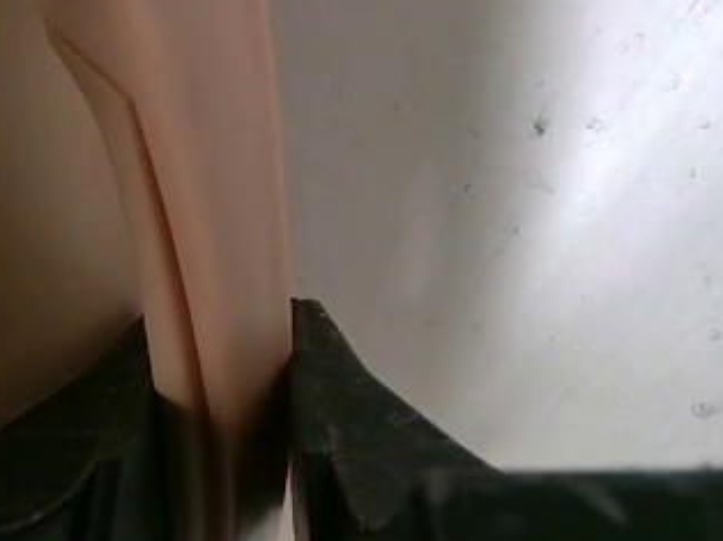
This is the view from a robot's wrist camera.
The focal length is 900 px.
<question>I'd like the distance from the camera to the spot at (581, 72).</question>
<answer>0.134 meters.</answer>
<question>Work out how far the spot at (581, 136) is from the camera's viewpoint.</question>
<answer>0.140 meters.</answer>
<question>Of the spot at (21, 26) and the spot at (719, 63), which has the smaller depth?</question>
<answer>The spot at (21, 26).</answer>
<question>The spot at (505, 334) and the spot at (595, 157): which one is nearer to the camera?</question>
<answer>The spot at (595, 157).</answer>
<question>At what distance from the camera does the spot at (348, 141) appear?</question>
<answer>0.162 meters.</answer>
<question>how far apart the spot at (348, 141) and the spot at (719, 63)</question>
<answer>0.063 meters.</answer>
